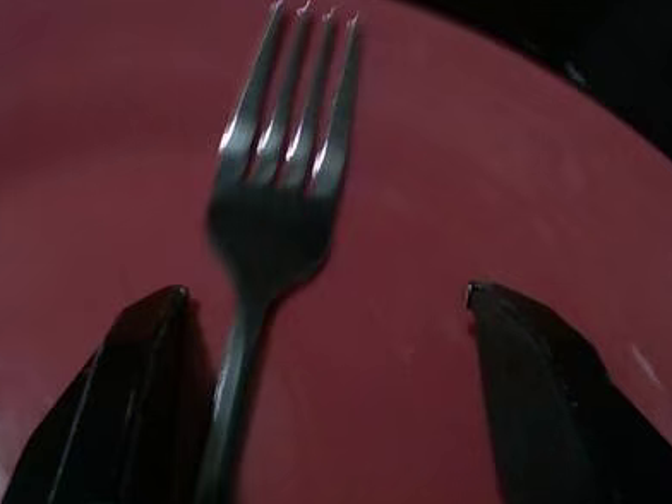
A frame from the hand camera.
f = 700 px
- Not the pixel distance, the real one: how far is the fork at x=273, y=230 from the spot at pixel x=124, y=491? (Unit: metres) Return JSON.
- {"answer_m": 0.055}
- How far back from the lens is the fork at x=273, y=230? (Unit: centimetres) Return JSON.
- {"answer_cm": 11.3}
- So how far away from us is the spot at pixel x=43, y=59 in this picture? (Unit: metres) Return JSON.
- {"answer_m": 0.112}
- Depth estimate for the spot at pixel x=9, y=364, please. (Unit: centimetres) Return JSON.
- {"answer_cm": 9.7}
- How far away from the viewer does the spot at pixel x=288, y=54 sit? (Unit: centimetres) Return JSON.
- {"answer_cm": 12.6}
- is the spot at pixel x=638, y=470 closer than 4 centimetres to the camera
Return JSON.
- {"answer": false}
